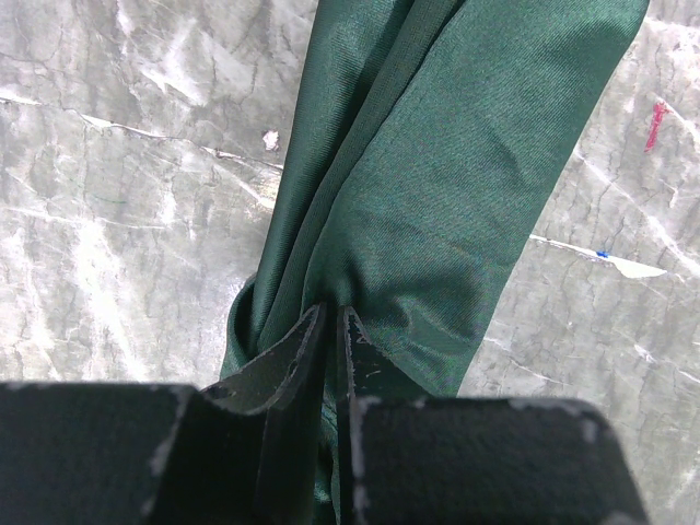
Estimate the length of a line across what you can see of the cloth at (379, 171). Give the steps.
True size ~ 8.8 cm
Opposite edges: (289, 146), (537, 217)
Size in the image = sqrt((537 - 289)**2 + (217 - 146)**2) = 258 px
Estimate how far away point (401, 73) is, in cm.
12.6
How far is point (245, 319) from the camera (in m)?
0.153
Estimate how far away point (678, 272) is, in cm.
15.9
